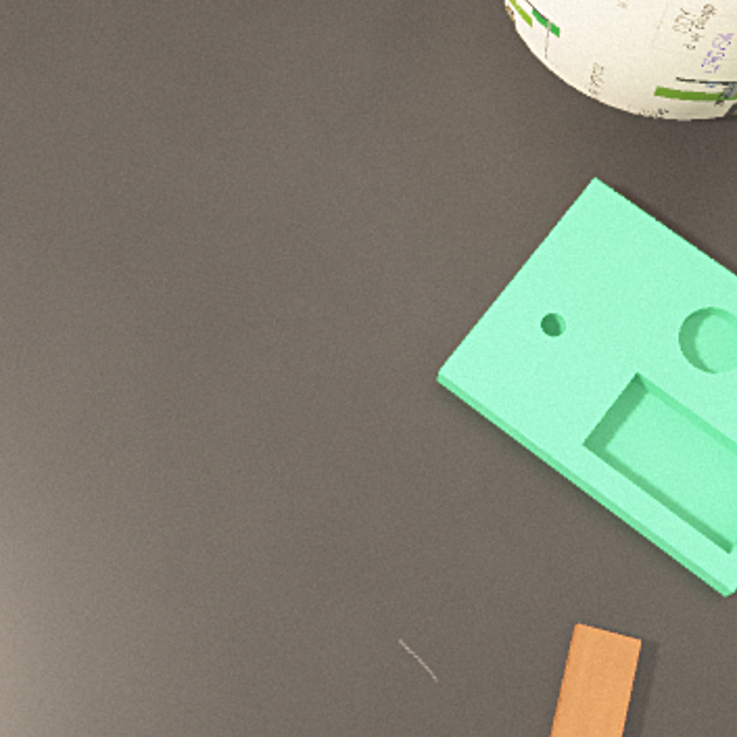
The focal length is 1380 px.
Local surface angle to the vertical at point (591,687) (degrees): 90 degrees
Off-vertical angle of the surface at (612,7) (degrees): 5 degrees
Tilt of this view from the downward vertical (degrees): 16 degrees
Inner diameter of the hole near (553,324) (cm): 0.7 cm
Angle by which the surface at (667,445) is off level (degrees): 0 degrees
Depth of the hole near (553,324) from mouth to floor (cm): 0.6 cm
